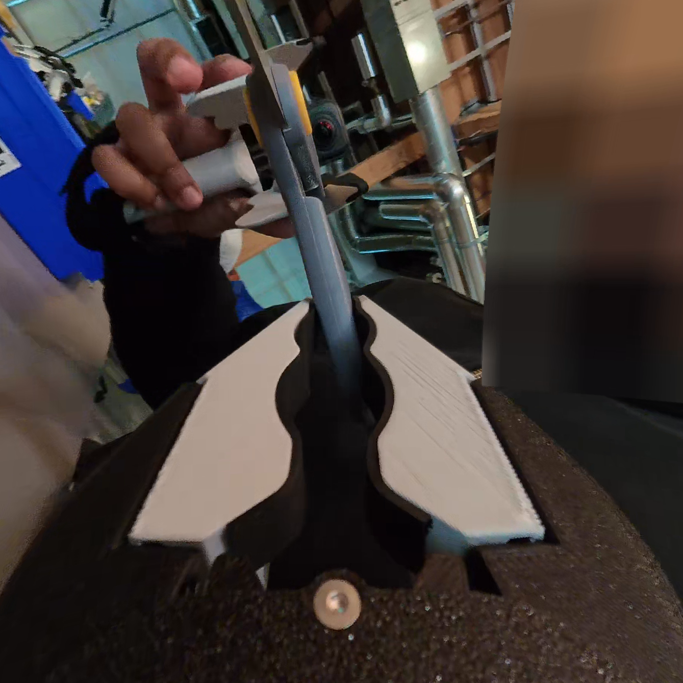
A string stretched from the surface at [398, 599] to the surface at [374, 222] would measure 443.6 centimetres.
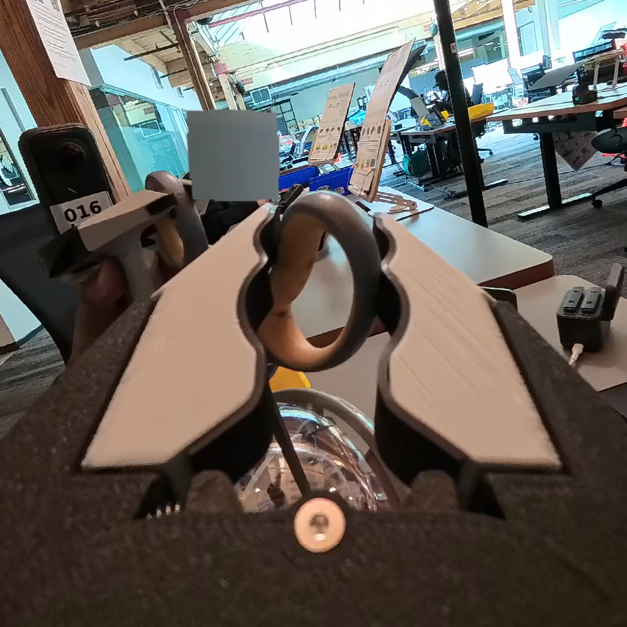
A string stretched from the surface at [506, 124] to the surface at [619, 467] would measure 325.4 centimetres.
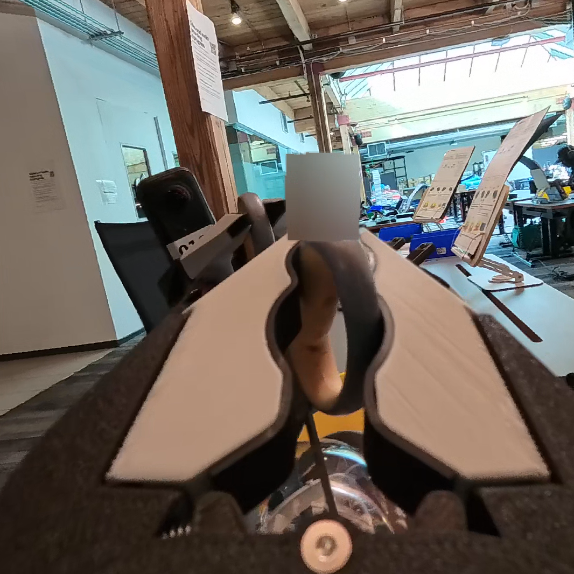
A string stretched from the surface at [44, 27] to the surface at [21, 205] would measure 154.7 centimetres.
